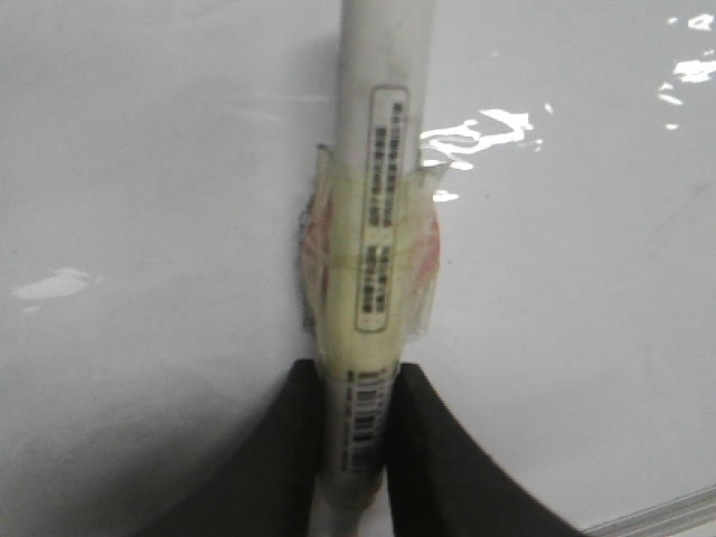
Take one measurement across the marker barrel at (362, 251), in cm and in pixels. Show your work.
Actual span ≈ 1.4 cm
Endpoints: (329, 249), (409, 256)
Apparent span = sqrt((409 - 329)^2 + (256 - 249)^2) = 80 px
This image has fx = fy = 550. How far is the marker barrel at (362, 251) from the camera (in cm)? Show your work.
Depth = focal length * actual span / apparent span = 550 * 1.4 / 80 = 9.6 cm
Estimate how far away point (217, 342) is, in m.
0.124
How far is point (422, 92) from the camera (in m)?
0.094
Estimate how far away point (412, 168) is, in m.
0.094
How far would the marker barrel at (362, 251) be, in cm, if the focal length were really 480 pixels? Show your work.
Depth = focal length * actual span / apparent span = 480 * 1.4 / 80 = 8.4 cm
